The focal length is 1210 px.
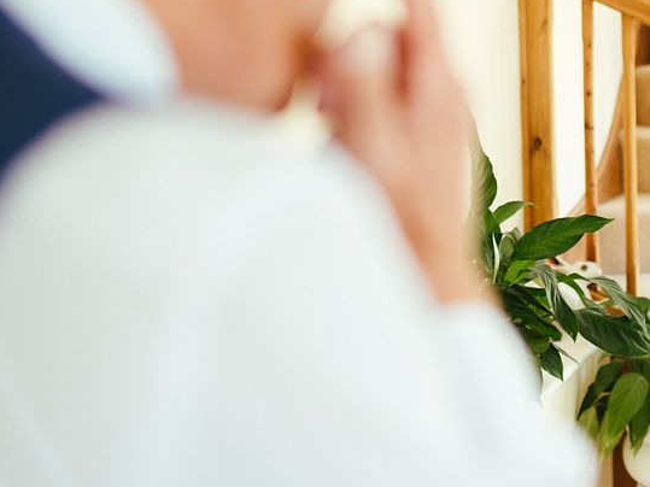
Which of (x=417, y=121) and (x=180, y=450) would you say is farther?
(x=417, y=121)

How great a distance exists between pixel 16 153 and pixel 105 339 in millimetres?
63

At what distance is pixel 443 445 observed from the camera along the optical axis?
37cm

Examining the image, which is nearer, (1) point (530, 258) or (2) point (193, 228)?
(2) point (193, 228)

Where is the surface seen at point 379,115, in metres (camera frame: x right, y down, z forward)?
(0.02, -0.05, 0.48)

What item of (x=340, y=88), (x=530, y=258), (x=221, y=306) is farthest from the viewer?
(x=530, y=258)

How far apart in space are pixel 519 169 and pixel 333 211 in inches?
127

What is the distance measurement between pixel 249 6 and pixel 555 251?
7.75ft

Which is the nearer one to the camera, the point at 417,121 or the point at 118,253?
the point at 118,253

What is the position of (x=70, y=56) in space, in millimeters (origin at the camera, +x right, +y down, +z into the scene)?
(-83, -62, 406)

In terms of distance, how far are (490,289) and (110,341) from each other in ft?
7.65

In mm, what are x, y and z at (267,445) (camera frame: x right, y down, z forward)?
(-16, 58, 358)

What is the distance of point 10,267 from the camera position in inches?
14.3

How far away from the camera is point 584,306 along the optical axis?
2.91 m

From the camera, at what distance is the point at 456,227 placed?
0.48 metres

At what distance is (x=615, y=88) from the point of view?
190 inches

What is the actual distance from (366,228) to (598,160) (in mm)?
4387

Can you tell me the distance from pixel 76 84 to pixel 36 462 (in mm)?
115

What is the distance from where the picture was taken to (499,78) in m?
3.39

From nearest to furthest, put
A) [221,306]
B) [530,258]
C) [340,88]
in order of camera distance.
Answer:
[221,306]
[340,88]
[530,258]

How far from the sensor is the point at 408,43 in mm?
491

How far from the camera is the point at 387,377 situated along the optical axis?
365 mm

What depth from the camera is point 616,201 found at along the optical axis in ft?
15.0
